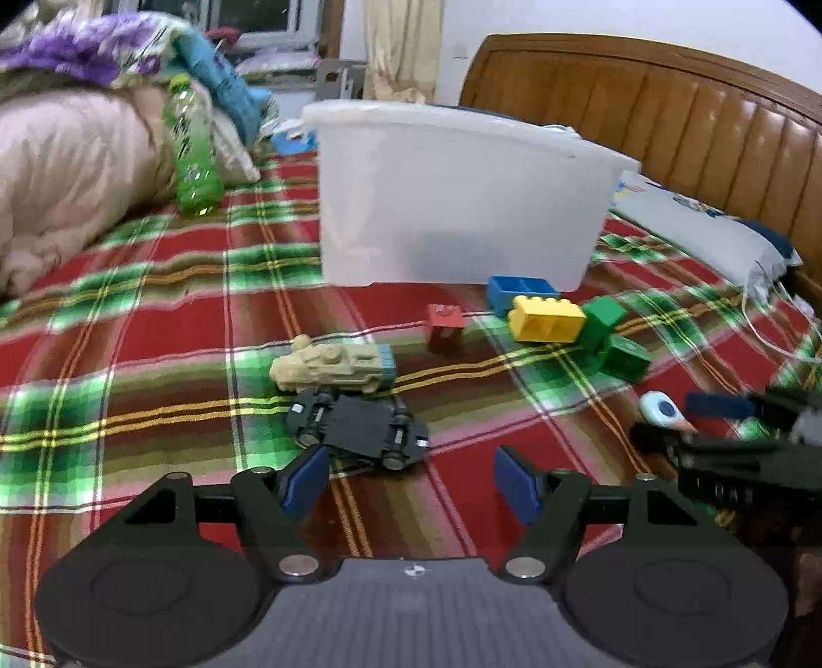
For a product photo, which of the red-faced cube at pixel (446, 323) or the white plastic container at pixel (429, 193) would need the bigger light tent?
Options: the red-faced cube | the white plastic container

the white plastic container

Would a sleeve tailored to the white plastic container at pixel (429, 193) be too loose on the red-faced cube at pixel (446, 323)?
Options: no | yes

yes

